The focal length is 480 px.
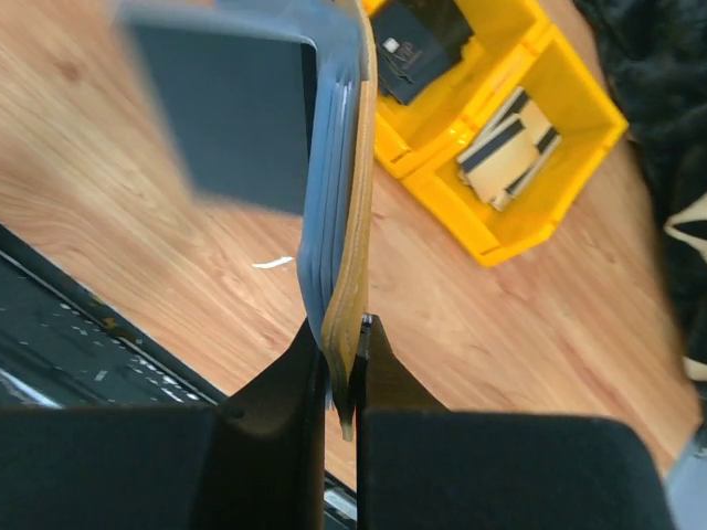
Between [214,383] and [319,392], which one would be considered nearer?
[319,392]

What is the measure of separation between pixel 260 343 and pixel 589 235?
37.1 centimetres

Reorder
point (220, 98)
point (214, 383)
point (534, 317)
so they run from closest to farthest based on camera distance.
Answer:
point (220, 98)
point (214, 383)
point (534, 317)

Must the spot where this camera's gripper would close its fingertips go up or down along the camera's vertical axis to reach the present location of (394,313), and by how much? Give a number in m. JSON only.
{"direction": "down", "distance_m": 0.027}

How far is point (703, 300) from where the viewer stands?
1.637ft

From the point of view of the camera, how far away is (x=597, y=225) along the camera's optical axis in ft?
1.70

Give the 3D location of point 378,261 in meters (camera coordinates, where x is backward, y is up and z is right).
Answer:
(-0.441, 0.004, 0.023)

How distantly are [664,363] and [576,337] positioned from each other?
5.77 inches

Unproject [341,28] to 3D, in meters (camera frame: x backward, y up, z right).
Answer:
(-0.112, 0.056, -0.003)

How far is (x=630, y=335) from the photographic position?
0.55 m

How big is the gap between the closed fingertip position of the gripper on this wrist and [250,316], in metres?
0.27

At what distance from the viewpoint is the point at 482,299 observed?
0.48m

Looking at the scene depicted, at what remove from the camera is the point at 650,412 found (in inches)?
22.25

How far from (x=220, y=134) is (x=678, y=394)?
0.65 metres

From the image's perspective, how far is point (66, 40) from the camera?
0.35 m

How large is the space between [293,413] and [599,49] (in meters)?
0.56

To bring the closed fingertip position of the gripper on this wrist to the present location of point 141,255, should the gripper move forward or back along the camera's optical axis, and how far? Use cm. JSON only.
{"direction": "forward", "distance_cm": 22.9}

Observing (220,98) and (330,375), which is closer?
(330,375)

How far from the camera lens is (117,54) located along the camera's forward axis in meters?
0.36

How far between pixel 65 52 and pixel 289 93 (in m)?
0.31

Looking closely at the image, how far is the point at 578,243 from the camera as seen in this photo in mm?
513

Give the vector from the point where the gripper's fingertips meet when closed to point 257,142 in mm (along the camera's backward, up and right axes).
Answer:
(-8, 59, -30)

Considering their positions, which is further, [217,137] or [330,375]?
[217,137]

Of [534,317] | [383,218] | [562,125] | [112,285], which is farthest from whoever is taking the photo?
[534,317]

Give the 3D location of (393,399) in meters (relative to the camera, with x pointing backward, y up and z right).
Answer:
(-0.081, -0.023, 0.007)

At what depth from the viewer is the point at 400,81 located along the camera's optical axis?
0.42 m

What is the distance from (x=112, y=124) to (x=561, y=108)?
400 millimetres
